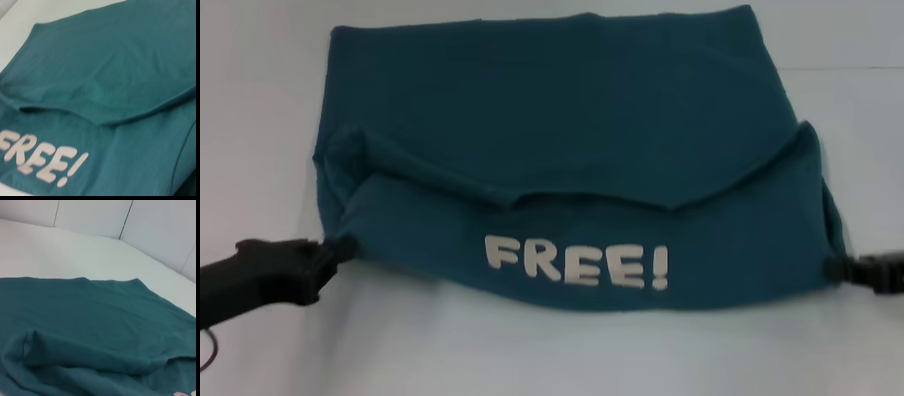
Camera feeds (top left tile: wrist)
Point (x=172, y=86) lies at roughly 31.6 centimeters from the camera.
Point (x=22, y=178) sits 33.4 centimeters from the camera.
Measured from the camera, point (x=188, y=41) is 35.5 centimeters away.
